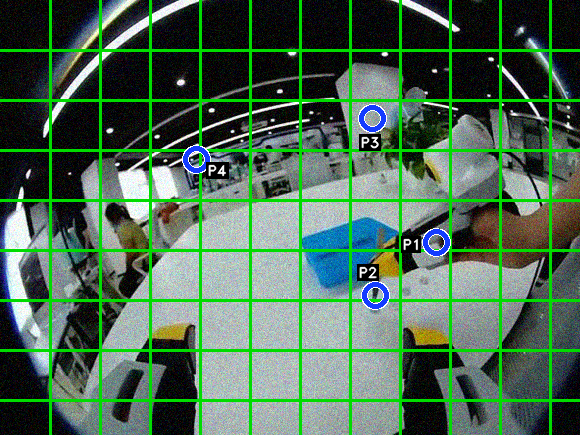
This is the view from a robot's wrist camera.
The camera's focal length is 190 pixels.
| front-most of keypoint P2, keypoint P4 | Keypoint P2 |
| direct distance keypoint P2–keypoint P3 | 338.6 cm |
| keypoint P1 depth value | 13.9 cm |
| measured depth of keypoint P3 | 265.9 cm |
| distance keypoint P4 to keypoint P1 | 600.4 cm |
